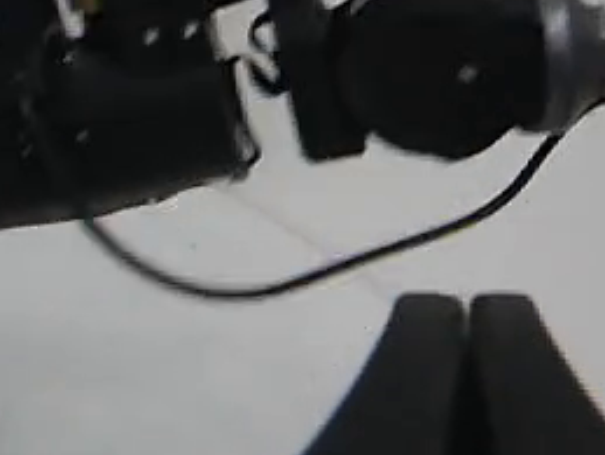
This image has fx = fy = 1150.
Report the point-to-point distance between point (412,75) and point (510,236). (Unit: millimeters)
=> 509
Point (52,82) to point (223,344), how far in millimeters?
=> 377
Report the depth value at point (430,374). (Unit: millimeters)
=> 98
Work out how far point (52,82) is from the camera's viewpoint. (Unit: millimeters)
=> 350
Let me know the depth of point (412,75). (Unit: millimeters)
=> 350
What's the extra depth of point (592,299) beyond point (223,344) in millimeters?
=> 112
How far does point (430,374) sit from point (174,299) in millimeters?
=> 646
